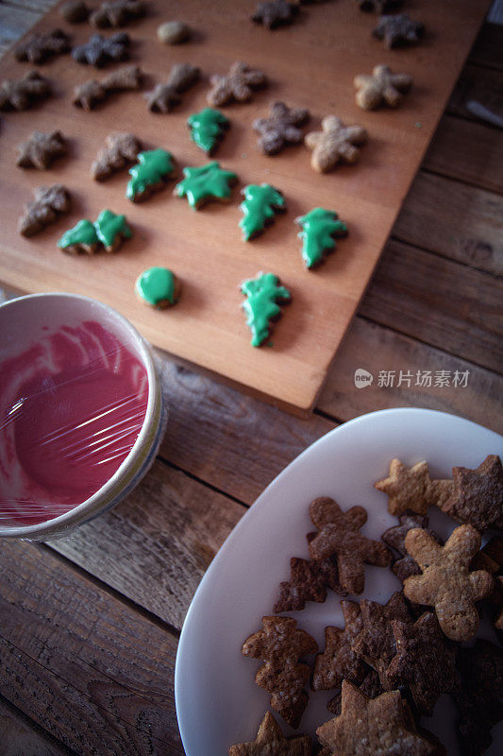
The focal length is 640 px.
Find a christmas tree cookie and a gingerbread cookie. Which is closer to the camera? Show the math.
Christmas tree cookie: at (262, 304), depth ≈ 42.7 cm
Gingerbread cookie: at (448, 579), depth ≈ 34.0 cm
Comparison: 34.0 < 42.7
Closer to the camera: gingerbread cookie
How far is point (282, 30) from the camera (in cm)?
54.1
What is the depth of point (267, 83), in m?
0.518
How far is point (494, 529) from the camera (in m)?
0.358
